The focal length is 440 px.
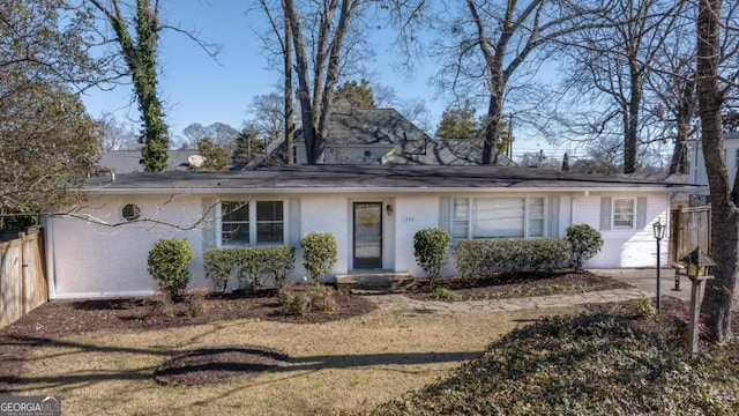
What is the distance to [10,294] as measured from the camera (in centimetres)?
821

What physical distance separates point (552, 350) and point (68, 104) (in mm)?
7116

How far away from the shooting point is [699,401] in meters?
3.38

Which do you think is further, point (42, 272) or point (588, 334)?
point (42, 272)

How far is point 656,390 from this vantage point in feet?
11.2

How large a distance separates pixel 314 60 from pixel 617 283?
16095mm

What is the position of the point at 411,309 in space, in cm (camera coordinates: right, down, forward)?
(88, 211, 912)

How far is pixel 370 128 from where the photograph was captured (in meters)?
26.9

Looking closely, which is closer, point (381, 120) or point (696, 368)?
point (696, 368)

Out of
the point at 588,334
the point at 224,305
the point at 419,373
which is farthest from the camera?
the point at 224,305

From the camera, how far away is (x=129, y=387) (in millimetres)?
5523

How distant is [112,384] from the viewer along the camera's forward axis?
564cm

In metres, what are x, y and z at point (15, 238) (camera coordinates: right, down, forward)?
(-7.39, 0.64, 9.12)

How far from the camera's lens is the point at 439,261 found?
10961 mm

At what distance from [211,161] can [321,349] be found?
87.1 ft

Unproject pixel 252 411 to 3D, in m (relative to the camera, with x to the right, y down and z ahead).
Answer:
(-1.32, 2.29, 4.92)

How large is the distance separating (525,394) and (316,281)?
7.77 m

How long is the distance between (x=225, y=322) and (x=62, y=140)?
4.06 metres

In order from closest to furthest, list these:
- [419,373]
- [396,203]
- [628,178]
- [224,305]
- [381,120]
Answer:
1. [419,373]
2. [224,305]
3. [396,203]
4. [628,178]
5. [381,120]

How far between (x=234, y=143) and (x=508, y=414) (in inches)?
1679

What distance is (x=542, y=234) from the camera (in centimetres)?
1237

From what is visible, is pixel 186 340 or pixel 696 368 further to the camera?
pixel 186 340

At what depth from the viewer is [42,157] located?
620 cm
